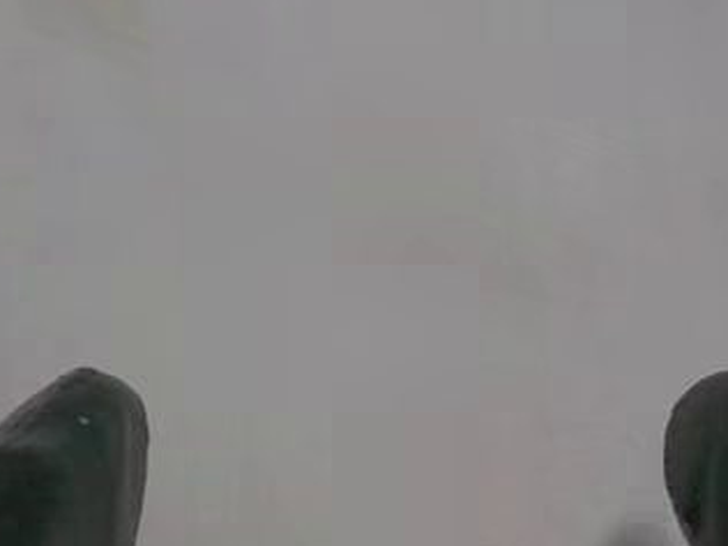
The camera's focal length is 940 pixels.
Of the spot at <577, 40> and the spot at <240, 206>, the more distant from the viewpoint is the spot at <240, 206>.
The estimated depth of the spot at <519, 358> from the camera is 147 millimetres.
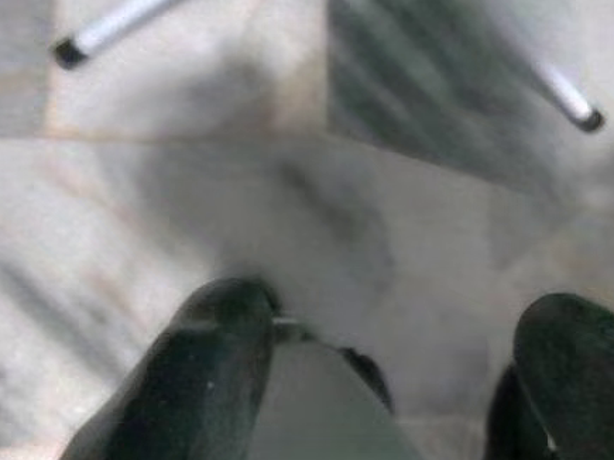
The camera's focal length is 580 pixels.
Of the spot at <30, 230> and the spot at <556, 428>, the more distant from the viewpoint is the spot at <30, 230>.
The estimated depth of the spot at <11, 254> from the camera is 599 millimetres.
